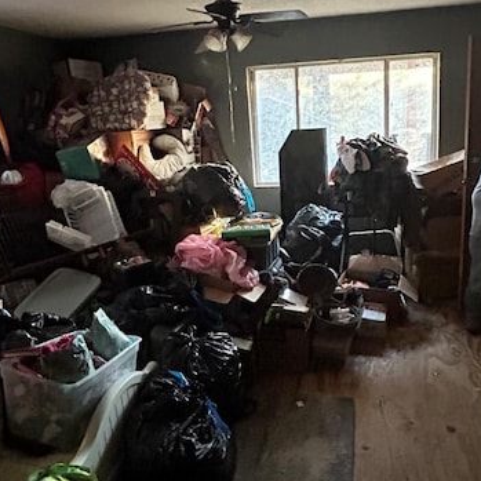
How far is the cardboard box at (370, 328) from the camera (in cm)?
301.0
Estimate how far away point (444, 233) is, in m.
3.543
